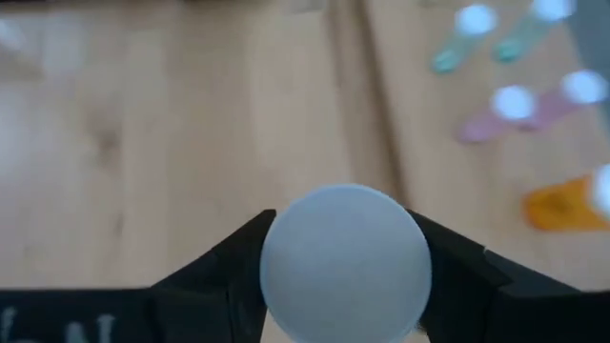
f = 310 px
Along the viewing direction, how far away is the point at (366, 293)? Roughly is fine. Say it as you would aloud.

seven centimetres

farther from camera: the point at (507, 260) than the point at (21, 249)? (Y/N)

N

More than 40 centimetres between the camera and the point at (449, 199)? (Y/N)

N

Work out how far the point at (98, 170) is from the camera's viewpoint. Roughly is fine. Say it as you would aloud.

thirty-two centimetres

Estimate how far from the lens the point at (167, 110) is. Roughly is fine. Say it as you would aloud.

thirty-four centimetres

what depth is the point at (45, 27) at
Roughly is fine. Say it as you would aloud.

thirty-six centimetres

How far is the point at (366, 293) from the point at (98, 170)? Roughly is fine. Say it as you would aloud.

thirty-four centimetres

